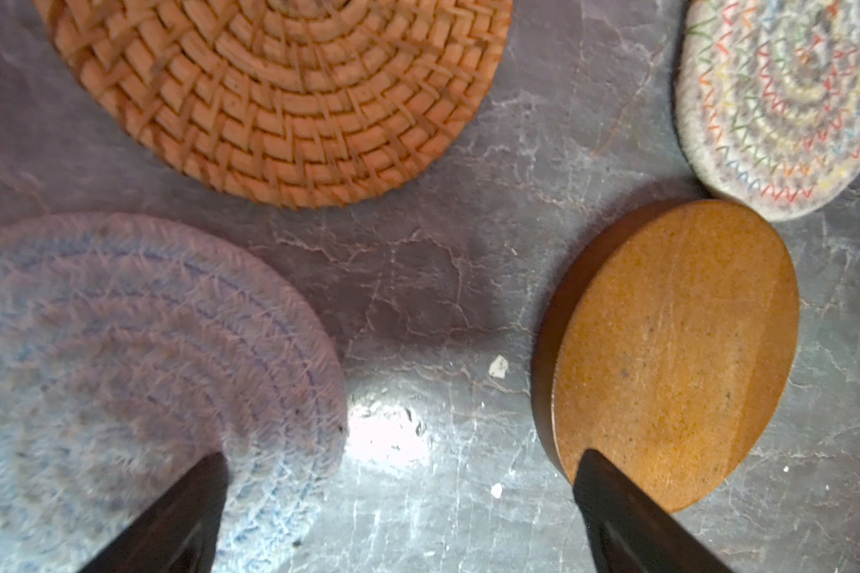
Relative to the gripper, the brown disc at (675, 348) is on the right.
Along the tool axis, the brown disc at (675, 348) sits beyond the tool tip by 3.9 cm.
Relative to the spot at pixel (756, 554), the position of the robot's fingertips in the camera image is higher.
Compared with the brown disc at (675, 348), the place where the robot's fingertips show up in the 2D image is lower.
